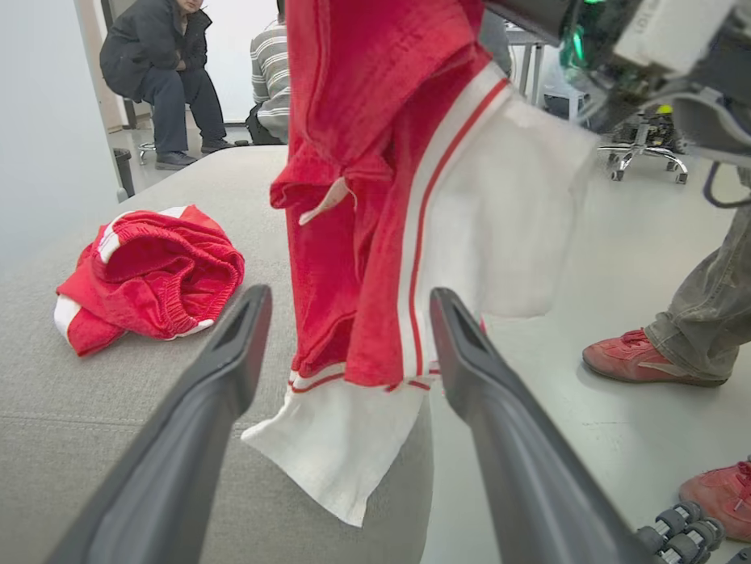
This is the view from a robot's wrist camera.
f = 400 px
Question: Give the true size of the fabric at (157,277) along its longest axis.
Answer: 168 mm.

Question: What's the minimum gripper opening that fits around the fabric at (157,277)?
Answer: Around 118 mm, I'd say.

